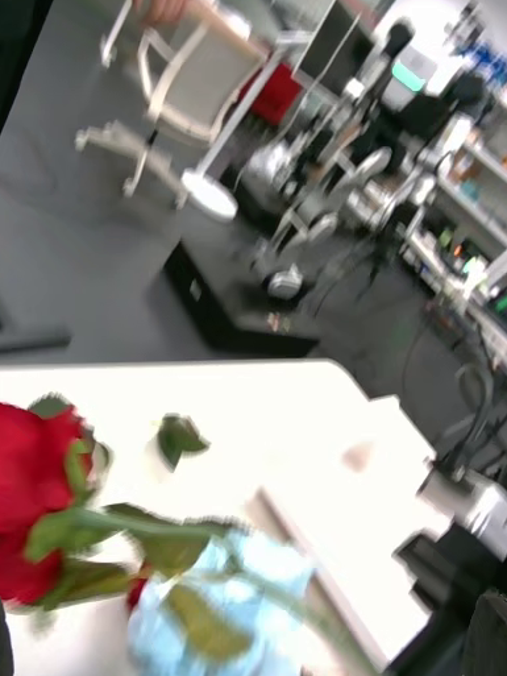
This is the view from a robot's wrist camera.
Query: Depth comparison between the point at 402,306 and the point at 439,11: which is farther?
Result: the point at 439,11
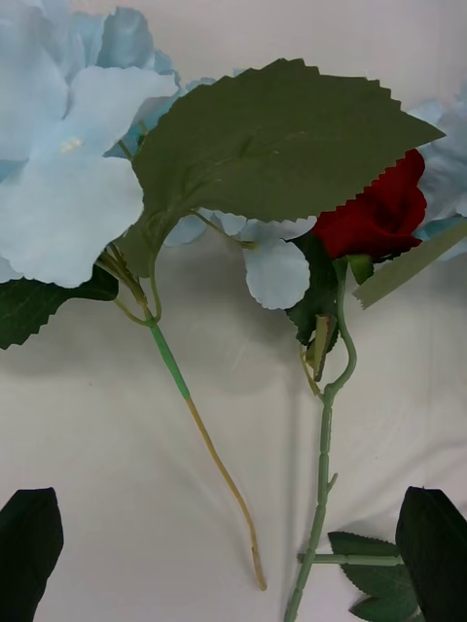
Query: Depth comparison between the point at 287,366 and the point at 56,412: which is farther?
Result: the point at 287,366
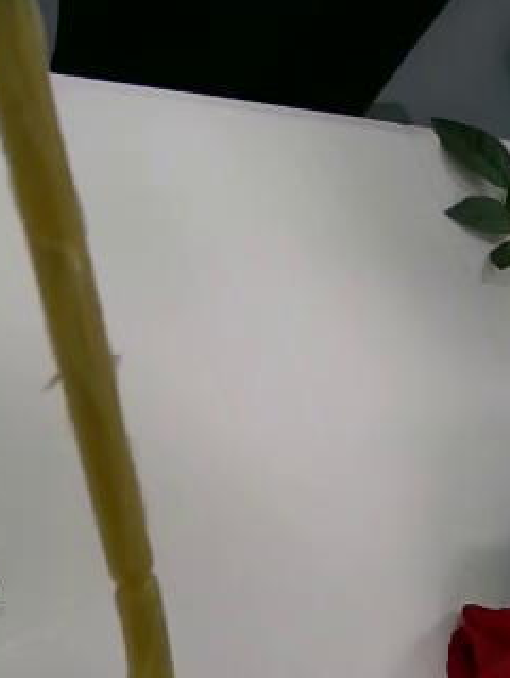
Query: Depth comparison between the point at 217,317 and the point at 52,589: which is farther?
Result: the point at 217,317
